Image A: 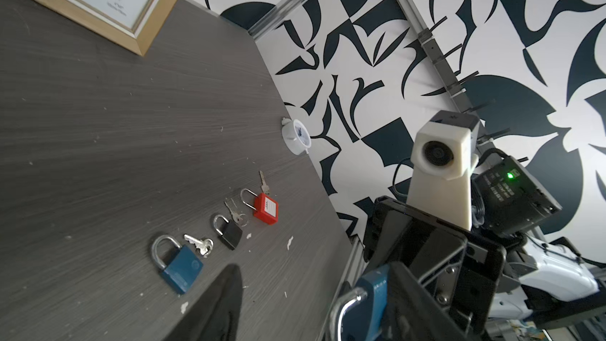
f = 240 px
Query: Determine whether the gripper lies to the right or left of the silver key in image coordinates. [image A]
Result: right
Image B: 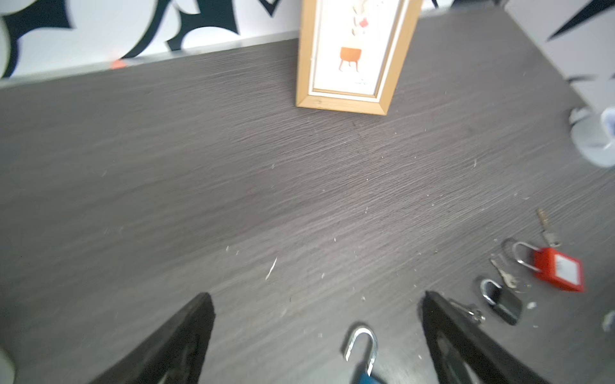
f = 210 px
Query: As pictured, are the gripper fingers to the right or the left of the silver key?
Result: left
